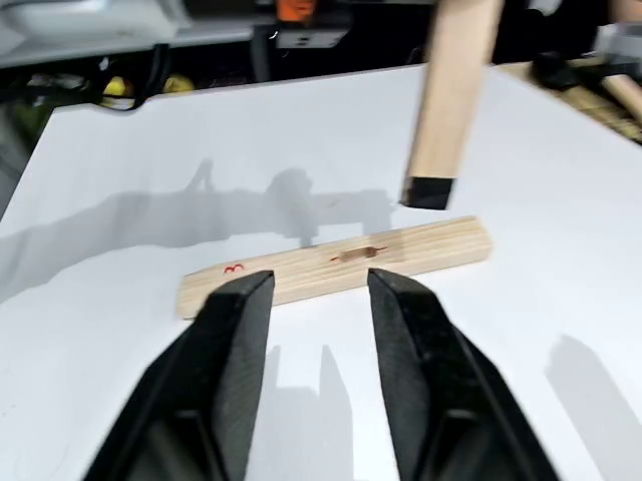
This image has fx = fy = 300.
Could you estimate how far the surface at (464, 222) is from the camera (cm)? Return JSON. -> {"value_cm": 25.1}
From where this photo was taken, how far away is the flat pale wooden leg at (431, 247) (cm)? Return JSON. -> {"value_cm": 23.8}
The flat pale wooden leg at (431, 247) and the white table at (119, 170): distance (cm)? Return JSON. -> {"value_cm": 33.3}
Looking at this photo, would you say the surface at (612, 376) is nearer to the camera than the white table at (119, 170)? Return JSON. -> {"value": true}
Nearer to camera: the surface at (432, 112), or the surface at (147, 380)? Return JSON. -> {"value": "surface at (147, 380)"}
